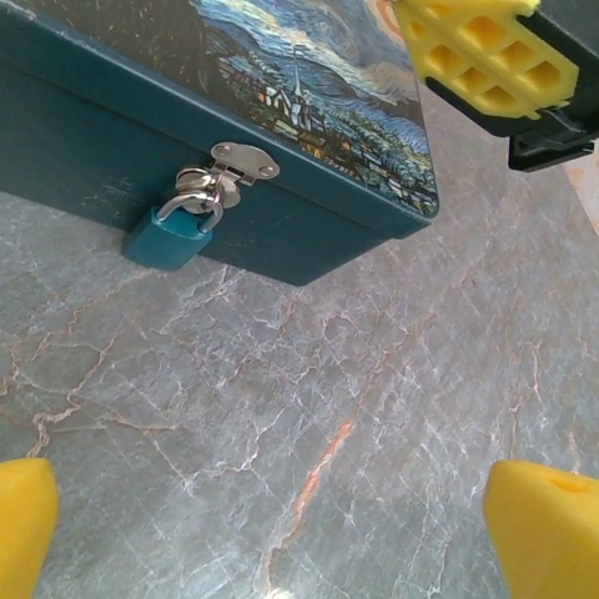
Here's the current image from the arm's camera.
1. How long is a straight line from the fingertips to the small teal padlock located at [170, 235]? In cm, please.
10.3 cm.
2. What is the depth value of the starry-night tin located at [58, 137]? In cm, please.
14.0 cm.
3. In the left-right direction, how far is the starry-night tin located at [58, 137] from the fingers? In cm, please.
Left: 6.1 cm.
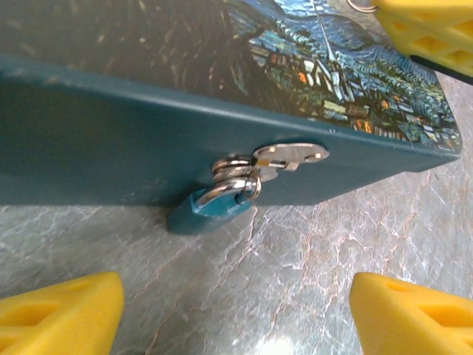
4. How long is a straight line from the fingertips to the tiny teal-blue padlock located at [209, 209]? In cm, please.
2.6 cm.
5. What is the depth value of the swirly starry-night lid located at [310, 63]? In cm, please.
7.3 cm.
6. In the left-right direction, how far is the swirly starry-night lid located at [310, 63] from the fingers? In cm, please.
Right: 1.8 cm.
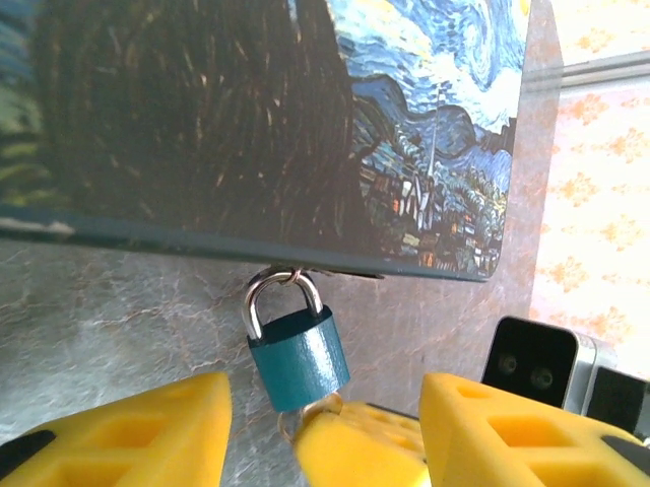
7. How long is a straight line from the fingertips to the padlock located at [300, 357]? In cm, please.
1.8 cm.
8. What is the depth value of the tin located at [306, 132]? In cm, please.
6.1 cm.
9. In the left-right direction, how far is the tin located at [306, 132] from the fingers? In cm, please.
Left: 0.3 cm.
